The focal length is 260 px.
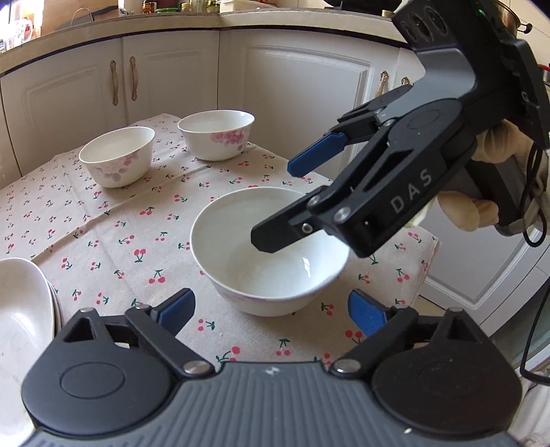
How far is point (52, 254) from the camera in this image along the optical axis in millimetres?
197

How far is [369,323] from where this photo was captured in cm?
11.9

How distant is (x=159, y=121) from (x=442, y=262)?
83.2 centimetres

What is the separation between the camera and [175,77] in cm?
69.9

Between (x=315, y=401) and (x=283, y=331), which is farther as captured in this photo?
(x=283, y=331)

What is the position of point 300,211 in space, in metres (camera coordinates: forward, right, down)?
(0.123, 0.013, -0.009)

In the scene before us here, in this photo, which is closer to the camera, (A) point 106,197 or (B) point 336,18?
(A) point 106,197

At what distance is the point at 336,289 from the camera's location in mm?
203

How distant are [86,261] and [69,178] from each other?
20.4cm

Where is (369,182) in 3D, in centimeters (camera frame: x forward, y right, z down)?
(8.7, 3.5, -1.8)

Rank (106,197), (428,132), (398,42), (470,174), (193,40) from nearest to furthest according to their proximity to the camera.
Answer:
1. (428,132)
2. (470,174)
3. (106,197)
4. (398,42)
5. (193,40)

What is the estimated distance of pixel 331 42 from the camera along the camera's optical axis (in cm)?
52.9

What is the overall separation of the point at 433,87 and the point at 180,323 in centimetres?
18.5

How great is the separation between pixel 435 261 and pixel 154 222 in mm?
737

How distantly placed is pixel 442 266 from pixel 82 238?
834 mm

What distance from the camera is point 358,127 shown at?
17.0cm

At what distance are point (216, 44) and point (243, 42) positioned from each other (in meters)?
0.12

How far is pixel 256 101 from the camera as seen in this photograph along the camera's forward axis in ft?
2.61

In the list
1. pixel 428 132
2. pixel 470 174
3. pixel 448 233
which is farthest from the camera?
pixel 448 233

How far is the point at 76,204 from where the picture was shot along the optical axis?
0.26 meters

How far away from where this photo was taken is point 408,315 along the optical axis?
9.1 centimetres

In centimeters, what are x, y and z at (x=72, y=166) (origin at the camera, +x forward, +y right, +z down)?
(33.2, -34.4, -11.1)
